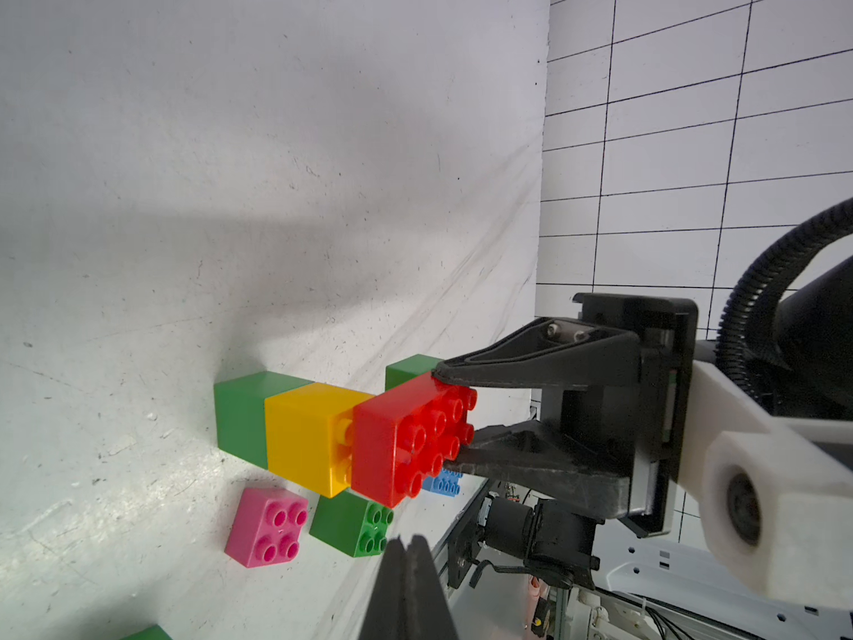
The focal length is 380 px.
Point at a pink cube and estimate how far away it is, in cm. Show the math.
Pixel: (273, 511)
Edges: (234, 518), (298, 538)
Apparent span = √((298 − 234)² + (538 − 518)²) = 67 px
Actual span ≈ 3.7 cm
Distance = focal length × actual span ÷ apparent span = 380 × 3.7 ÷ 67 = 21.0 cm
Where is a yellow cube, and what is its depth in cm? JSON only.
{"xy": [311, 413], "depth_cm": 14.8}
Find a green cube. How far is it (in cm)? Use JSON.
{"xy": [240, 394], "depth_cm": 17.4}
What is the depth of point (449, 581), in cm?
45.4
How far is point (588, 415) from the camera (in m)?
0.190
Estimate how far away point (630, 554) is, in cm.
40.5
